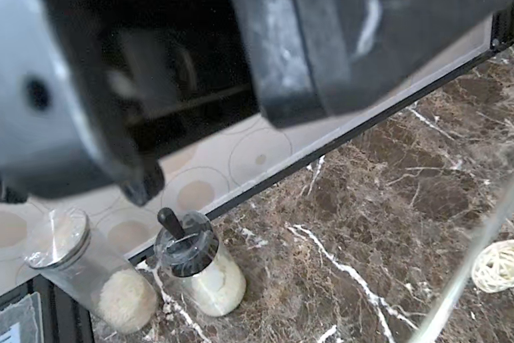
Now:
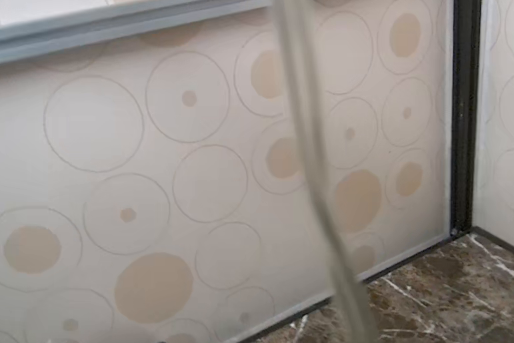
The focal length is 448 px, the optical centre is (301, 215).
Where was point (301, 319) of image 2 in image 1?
[318, 160]
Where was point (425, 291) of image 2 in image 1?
[455, 121]
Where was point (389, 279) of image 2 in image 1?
[414, 109]
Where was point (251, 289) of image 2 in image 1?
[263, 131]
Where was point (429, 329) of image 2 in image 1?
[455, 165]
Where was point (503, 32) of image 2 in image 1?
out of view
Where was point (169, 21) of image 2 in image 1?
out of view
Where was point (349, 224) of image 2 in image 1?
hidden
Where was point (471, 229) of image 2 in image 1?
out of view
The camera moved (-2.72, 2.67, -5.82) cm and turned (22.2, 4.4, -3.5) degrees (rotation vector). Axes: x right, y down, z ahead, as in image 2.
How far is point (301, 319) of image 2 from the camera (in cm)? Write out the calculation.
Match in image 1: (318, 160)
Lens distortion: small, but non-square pixels can throw off triangulation
Depth ≈ 66.8 cm
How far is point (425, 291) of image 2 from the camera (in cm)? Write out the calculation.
Match in image 1: (455, 121)
Lens distortion: small, but non-square pixels can throw off triangulation
Depth ≈ 68.1 cm
